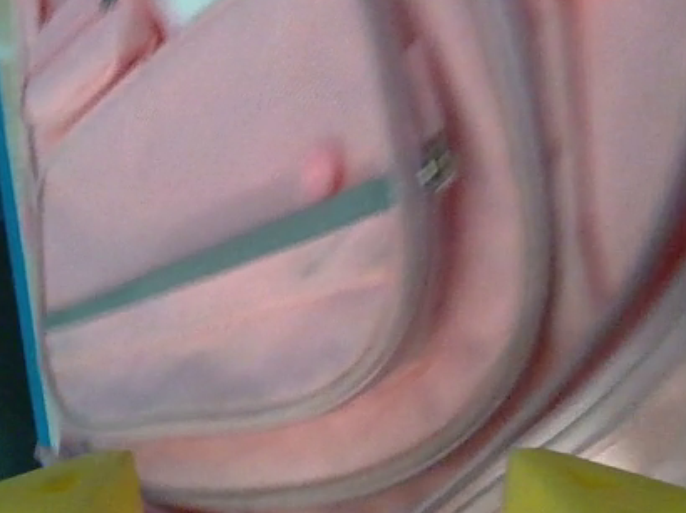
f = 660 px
Gripper direction (vertical, image) to get away from the backpack at [420, 127]: down.
Relative to the grey-green trim strip at [365, 199], the backpack at [420, 127] is, in the camera's directions, 1.4 cm to the right, 1.9 cm up and 0.5 cm back.
